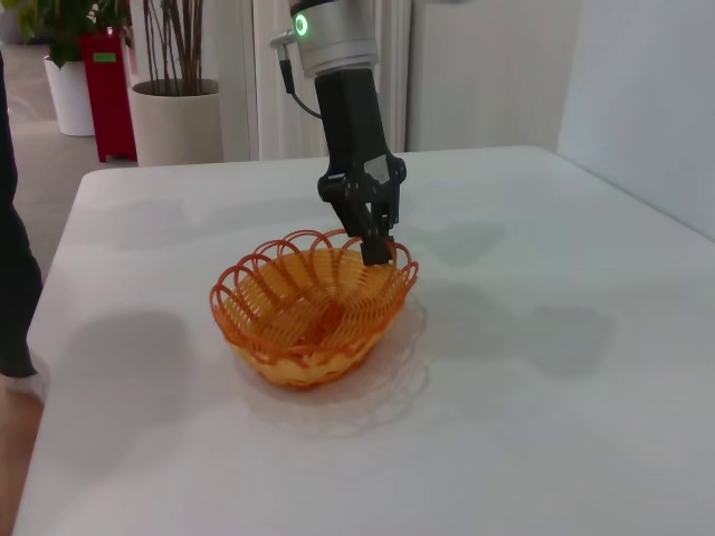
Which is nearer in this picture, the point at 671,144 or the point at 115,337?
the point at 115,337

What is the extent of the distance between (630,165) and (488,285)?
13.04 inches

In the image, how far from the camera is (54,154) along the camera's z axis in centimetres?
324.0

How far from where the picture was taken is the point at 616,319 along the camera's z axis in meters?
0.50

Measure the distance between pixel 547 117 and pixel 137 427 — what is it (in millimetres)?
762

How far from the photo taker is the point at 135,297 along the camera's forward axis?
0.53 meters

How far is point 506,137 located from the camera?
1.10m

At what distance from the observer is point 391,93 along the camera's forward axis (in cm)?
153.5

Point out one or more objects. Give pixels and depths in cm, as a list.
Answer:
- large plant pot (178, 121): 235.2 cm
- basket (293, 324): 49.1 cm

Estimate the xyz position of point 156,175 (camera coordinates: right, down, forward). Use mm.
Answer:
(-246, -111, 808)

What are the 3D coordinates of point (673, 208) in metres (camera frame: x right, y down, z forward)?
(0.323, -0.064, 0.714)

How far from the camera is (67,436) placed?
379mm

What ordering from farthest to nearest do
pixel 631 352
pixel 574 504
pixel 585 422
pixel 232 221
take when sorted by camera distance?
pixel 232 221 → pixel 631 352 → pixel 585 422 → pixel 574 504

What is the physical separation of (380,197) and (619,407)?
20.9 cm

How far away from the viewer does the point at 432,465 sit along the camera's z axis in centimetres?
35.9

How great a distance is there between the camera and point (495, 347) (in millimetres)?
465

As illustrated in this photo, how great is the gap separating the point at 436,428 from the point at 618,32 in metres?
0.59

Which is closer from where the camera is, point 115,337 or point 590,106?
point 115,337
